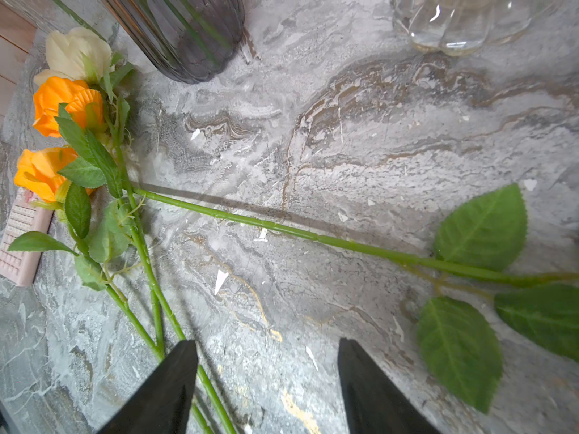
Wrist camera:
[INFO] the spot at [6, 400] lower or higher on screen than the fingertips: lower
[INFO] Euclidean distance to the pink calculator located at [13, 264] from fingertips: 38.4 cm
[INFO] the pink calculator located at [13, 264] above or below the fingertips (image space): above
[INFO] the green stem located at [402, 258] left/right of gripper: right
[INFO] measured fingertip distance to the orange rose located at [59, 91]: 30.5 cm
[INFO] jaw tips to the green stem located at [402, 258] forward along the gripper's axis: 5.6 cm
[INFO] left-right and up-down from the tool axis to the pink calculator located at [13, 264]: left: 32.3 cm, down: 10.2 cm
